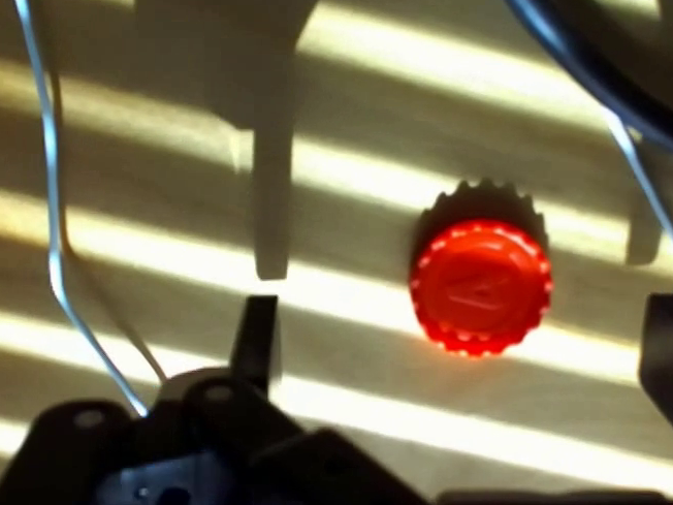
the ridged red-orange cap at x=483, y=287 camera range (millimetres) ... 166
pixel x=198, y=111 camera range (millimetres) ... 158
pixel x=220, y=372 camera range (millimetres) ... 123
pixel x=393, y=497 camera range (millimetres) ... 88
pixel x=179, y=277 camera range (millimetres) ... 169
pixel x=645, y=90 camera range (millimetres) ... 160
